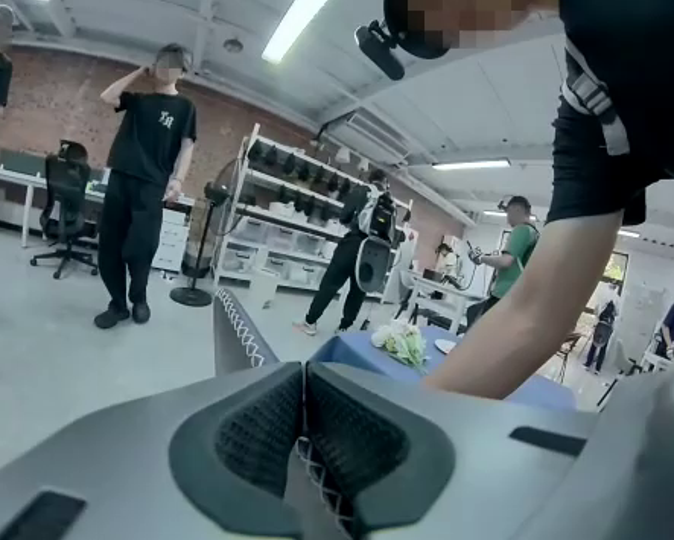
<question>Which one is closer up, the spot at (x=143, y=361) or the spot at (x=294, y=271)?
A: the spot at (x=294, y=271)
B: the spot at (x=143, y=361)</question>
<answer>B: the spot at (x=143, y=361)</answer>
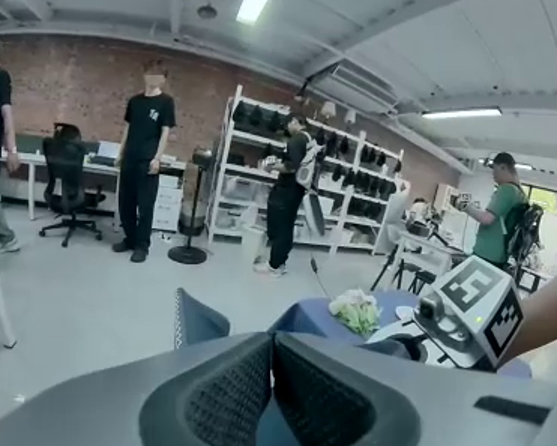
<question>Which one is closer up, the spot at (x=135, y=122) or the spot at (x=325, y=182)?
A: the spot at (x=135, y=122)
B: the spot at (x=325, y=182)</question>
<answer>A: the spot at (x=135, y=122)</answer>
